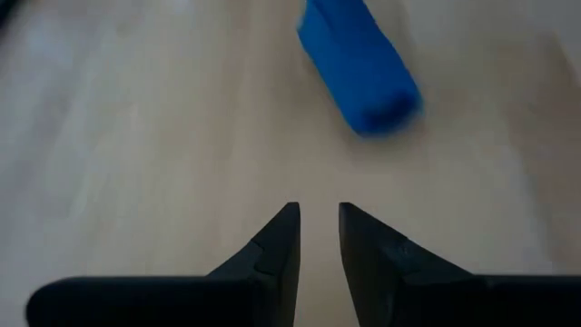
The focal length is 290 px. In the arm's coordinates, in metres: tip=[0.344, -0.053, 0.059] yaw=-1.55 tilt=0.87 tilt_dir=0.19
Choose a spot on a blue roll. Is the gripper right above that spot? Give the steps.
Blue roll: pixel (372, 86)
Going straight down, the gripper lands at: (334, 253)
Gap right in the picture ≈ 0.031 m
Gap up in the picture ≈ 0.082 m
Picture right, in the arm's axes = (cos(yaw), sin(yaw)) = (cos(-1.55), sin(-1.55)) = (0.021, -1.000)
Picture up, in the arm's axes = (-sin(yaw), cos(yaw)) = (1.000, 0.021)
Move = gap right × picture right + gap up × picture up = 0.031 × (0.021, -1.000) + 0.082 × (1.000, 0.021) = (0.083, -0.029) m
Target = tip + move = (0.344, -0.053) + (0.083, -0.029) = (0.427, -0.082) m
Distance to move = √(0.083² + (-0.029)²) = 0.088 m
Lined up (within 0.02 m)? 0.088 ≥ 0.02, so no
